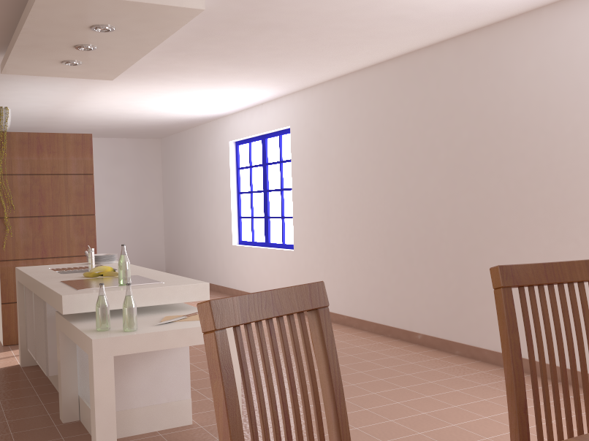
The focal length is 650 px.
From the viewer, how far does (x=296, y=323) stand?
677 centimetres

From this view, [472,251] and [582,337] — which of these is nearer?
[582,337]

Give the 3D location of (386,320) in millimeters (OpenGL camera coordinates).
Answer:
(849, -925, -5999)

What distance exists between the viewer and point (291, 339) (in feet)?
4.34

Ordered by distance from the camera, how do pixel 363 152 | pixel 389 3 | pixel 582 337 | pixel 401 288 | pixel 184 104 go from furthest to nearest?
pixel 184 104, pixel 363 152, pixel 401 288, pixel 389 3, pixel 582 337

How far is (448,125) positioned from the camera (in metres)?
5.22

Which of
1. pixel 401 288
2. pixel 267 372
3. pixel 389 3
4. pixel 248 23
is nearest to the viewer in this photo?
pixel 267 372

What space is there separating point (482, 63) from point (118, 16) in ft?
8.78

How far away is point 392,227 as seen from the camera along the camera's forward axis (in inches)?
231

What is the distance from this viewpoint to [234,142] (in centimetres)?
896

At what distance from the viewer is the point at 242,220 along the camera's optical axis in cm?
903

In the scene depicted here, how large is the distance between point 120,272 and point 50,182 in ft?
9.44

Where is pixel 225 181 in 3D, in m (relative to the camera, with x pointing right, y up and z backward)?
(-0.97, 0.55, -9.09)

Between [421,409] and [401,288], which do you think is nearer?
[421,409]

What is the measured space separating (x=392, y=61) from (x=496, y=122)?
1356mm

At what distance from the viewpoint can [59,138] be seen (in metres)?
6.16

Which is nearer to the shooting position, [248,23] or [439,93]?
[248,23]

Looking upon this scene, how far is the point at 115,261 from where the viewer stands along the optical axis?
5441 mm

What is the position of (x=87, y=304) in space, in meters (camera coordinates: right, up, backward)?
(-1.09, -0.44, -3.36)

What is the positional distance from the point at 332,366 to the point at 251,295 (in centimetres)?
26

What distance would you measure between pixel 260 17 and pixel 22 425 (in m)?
2.97

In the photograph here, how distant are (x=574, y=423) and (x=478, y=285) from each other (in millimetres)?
1566

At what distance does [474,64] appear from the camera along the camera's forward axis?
4952mm
